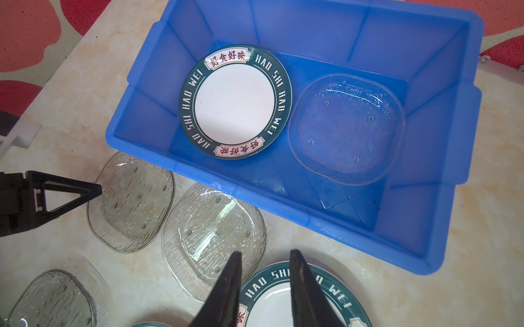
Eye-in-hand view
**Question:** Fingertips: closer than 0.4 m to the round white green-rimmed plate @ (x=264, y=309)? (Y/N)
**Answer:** Y.

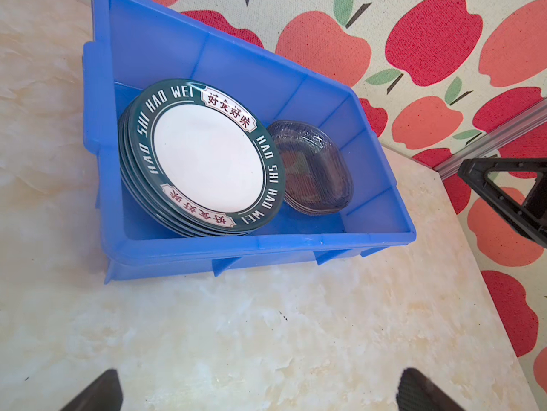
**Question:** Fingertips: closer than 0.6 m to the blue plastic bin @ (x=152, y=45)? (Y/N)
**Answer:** Y.

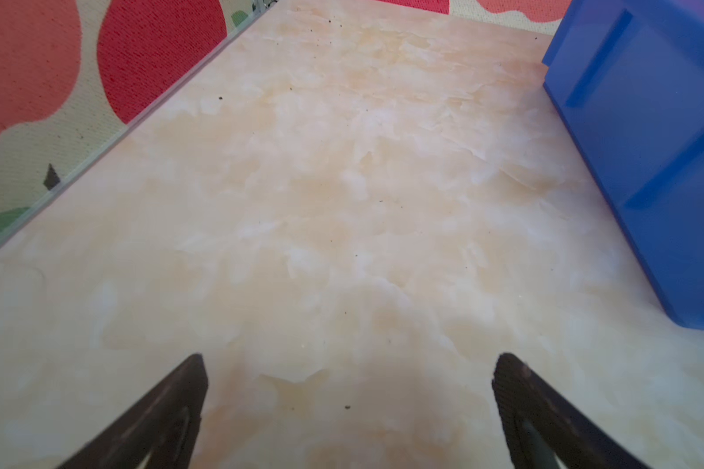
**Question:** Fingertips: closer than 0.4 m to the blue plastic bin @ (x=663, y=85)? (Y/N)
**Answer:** Y.

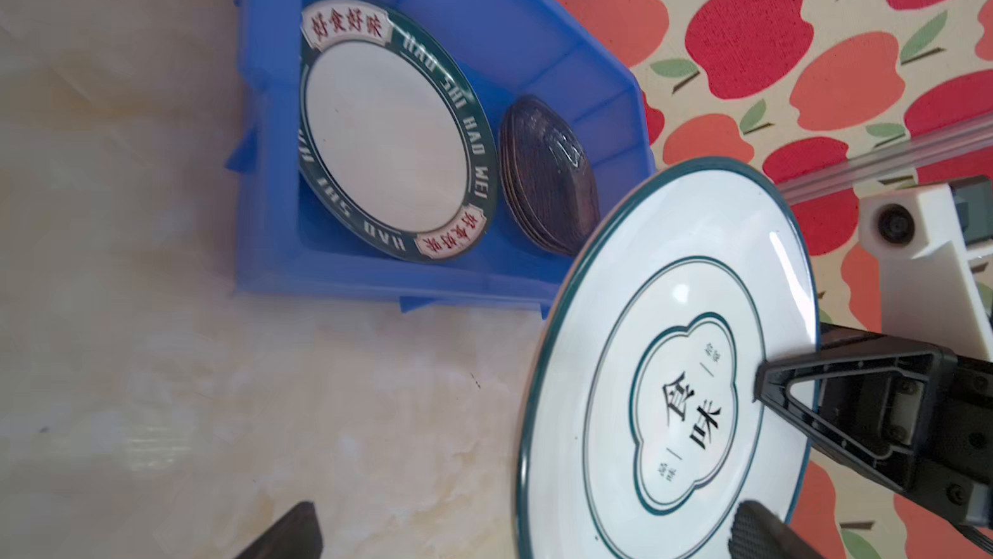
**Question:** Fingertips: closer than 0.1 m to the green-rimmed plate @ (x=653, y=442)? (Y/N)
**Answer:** Y.

